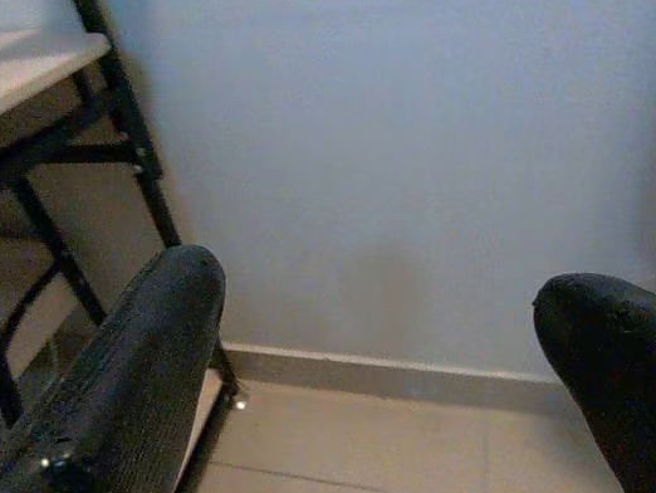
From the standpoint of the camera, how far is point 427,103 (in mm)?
588

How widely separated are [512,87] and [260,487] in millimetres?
734

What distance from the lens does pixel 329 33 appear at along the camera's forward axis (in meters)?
0.566

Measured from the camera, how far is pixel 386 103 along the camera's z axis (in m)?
0.601

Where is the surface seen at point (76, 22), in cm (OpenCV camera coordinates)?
(-31.1, -27.7, 63.5)

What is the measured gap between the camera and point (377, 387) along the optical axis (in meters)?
0.944

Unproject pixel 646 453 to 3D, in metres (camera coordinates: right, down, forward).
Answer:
(0.045, 0.029, 0.070)

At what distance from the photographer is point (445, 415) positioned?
90.4 cm

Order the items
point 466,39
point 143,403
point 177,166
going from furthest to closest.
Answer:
1. point 177,166
2. point 466,39
3. point 143,403

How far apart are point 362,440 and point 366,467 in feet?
0.154

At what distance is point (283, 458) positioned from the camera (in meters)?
0.893

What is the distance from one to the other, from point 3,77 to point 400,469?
0.774 m

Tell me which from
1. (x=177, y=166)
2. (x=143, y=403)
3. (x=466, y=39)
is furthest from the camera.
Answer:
(x=177, y=166)

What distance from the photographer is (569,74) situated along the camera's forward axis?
1.725ft

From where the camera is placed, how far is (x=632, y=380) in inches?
2.82

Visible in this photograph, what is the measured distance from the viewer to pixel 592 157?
57.4 cm

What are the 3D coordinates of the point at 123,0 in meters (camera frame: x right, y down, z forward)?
(-0.240, -0.289, 0.602)

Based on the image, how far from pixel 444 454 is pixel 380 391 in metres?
0.161

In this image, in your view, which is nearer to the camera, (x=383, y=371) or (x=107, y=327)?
(x=107, y=327)

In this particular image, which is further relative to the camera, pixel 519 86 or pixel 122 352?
pixel 519 86

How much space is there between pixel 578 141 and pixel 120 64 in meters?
0.541

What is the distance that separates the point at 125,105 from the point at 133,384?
637mm

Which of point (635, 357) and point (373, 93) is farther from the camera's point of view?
point (373, 93)
